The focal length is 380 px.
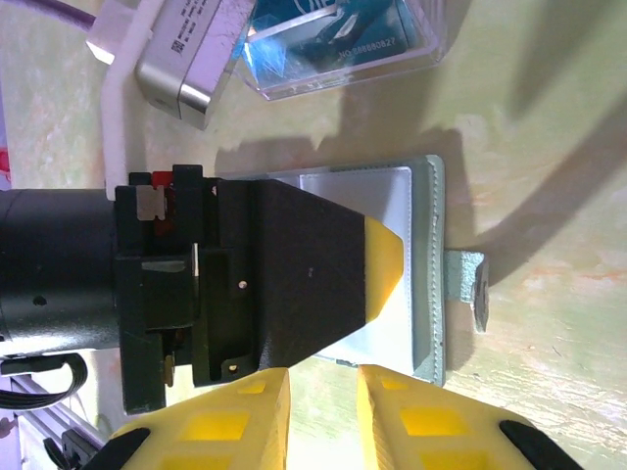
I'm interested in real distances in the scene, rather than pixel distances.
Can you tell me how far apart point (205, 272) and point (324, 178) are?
10.0 cm

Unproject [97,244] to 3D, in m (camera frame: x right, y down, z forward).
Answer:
(-0.065, 0.003, 0.113)

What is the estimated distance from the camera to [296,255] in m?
0.113

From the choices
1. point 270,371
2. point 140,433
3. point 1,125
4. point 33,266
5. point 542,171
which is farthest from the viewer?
point 1,125

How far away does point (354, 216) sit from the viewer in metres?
0.120

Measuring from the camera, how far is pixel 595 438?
139mm

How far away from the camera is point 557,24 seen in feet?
0.439

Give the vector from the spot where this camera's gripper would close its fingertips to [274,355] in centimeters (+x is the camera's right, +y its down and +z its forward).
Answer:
(-1.4, -0.1, 1.9)

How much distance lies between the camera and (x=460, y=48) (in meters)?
0.154

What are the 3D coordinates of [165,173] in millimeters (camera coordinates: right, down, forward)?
(-46, -19, 117)

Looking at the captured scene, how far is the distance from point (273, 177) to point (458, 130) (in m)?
0.105

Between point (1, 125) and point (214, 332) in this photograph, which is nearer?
point (214, 332)

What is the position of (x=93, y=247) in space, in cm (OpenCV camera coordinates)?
(-6.6, 0.3, 11.2)

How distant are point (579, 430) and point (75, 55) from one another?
1.521ft

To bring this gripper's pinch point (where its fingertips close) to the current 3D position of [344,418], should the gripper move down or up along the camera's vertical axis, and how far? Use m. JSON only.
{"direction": "down", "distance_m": 0.064}

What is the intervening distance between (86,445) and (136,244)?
18.17 inches

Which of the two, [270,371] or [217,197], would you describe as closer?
[270,371]

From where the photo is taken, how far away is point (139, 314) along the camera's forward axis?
3.79 inches

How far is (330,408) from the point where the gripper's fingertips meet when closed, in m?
0.135

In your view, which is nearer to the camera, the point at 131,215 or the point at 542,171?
the point at 131,215

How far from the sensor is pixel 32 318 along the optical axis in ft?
0.354

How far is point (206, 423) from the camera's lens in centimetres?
7.1

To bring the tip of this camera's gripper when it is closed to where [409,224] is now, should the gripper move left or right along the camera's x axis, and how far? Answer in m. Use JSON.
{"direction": "right", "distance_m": 0.039}

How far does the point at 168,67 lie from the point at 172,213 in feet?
0.149

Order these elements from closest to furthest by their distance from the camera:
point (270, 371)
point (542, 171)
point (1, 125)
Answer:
point (270, 371)
point (542, 171)
point (1, 125)

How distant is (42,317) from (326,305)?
8.2cm

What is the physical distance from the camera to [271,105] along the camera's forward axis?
0.218 metres
